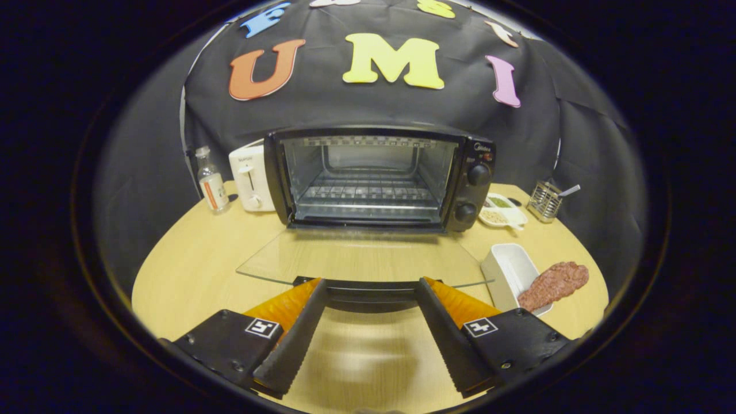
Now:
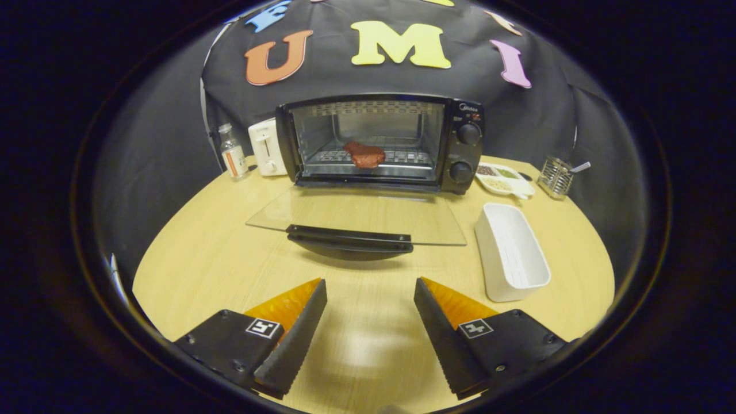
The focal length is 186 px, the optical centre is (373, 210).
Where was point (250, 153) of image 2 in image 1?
[230, 180]
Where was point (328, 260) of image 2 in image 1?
[345, 320]
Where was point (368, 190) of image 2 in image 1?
[368, 233]
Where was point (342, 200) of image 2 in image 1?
[342, 245]
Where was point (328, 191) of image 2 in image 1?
[323, 234]
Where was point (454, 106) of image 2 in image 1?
[469, 146]
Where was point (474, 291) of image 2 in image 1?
hidden
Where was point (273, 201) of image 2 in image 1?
[265, 247]
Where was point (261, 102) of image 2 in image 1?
[243, 120]
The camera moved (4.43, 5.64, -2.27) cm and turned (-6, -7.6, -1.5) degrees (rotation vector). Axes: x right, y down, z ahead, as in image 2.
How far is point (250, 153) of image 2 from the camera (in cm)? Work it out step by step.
Match in image 1: (230, 180)
Lens distortion: too large to triangulate
Depth ≈ 64.5 cm
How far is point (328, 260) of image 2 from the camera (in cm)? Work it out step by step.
Match in image 1: (345, 320)
Lens distortion: too large to triangulate
Depth ≈ 21.9 cm
